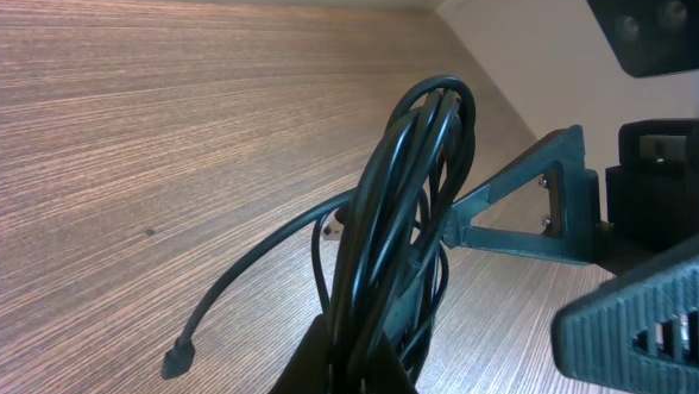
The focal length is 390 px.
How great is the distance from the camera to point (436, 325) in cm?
36.8

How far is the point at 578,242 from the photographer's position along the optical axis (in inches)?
7.12

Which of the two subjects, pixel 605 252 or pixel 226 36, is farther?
pixel 226 36

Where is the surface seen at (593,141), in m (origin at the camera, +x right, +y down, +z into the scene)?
(0.486, -0.111, 0.763)

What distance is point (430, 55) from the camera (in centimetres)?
70.1

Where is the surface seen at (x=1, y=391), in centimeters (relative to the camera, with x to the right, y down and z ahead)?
(-16.2, 9.0, 17.8)

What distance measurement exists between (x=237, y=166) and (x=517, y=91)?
2.291 feet

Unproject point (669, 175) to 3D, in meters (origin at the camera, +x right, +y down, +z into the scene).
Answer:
(0.122, -0.008, 0.145)

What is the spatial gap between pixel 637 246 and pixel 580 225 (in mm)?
25

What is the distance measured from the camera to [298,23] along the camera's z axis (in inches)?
19.25

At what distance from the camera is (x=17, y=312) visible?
0.194m

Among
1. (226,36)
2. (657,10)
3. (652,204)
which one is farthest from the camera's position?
(226,36)

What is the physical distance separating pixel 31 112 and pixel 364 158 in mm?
289

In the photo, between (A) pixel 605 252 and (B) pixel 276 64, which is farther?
(B) pixel 276 64

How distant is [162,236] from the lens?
0.841 ft

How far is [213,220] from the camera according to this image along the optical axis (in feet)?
0.932

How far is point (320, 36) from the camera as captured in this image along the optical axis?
50.6 centimetres

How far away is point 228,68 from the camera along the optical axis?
37.3 centimetres

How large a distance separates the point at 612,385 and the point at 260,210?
26.6 centimetres

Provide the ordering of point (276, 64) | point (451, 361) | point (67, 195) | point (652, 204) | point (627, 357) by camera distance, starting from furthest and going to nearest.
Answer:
point (276, 64) > point (451, 361) > point (67, 195) > point (652, 204) > point (627, 357)

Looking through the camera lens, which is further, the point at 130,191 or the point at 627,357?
the point at 130,191

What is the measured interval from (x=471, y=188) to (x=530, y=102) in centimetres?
39.1

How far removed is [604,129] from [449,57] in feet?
1.089
